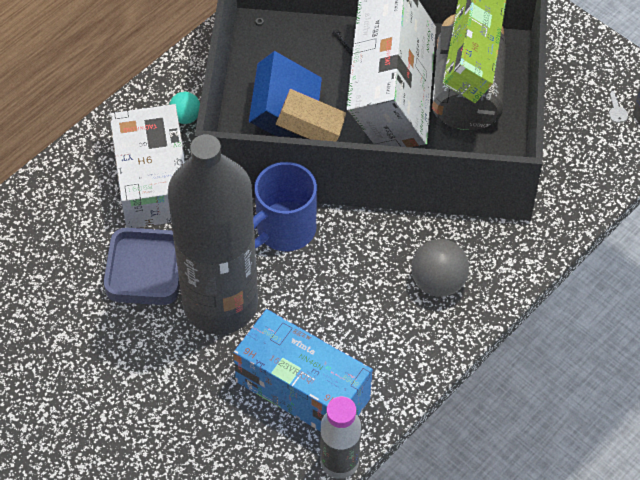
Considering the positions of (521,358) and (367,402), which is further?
(521,358)

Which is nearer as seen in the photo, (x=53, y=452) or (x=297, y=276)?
(x=53, y=452)

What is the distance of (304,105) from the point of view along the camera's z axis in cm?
194.9

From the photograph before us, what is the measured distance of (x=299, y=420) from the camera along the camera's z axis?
1821 mm

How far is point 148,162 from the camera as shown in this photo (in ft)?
6.33

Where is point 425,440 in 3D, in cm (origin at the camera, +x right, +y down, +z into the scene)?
(16.3, 31.0, 252.8)

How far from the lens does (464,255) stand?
1.88 metres

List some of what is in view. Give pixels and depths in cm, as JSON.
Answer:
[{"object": "bottle", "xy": [340, 438], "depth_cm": 170.4}, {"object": "box", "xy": [276, 90], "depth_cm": 197.8}]

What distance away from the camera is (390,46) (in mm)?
1962

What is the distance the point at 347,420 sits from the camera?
168.1 centimetres

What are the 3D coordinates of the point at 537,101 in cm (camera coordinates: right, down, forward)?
(25.4, -16.2, 191.0)

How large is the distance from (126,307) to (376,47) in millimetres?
434

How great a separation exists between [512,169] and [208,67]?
378mm

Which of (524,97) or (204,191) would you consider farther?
(524,97)

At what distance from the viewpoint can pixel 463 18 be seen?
1.95m

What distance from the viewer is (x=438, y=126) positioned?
203.3cm

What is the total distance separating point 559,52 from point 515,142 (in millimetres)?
159

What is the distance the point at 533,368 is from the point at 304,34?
76.5 cm
